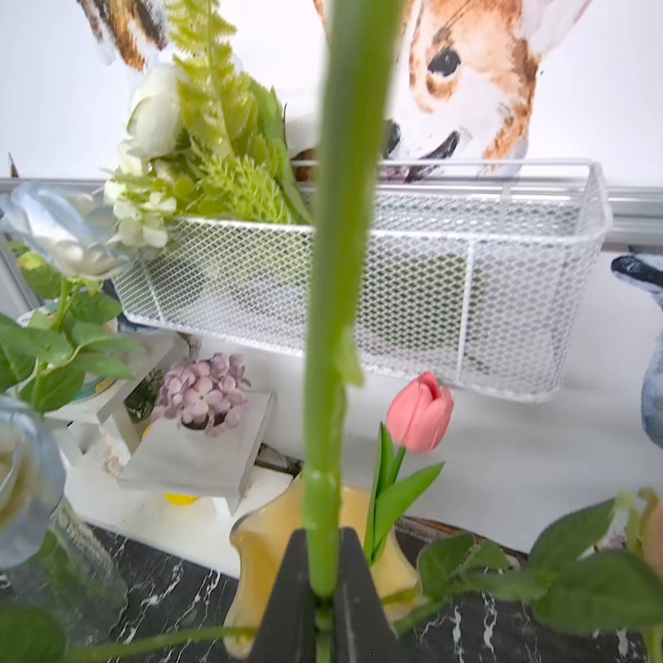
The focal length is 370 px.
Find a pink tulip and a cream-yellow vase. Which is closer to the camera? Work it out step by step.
Pink tulip: at (422, 406), depth ~ 22.7 cm
Cream-yellow vase: at (260, 535), depth ~ 30.4 cm
Comparison: 22.7 < 30.4
Closer: pink tulip
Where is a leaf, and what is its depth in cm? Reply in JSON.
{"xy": [606, 592], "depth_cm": 13.4}
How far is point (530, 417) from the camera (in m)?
0.399
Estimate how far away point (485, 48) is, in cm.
27.3
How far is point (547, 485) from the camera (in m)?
0.429
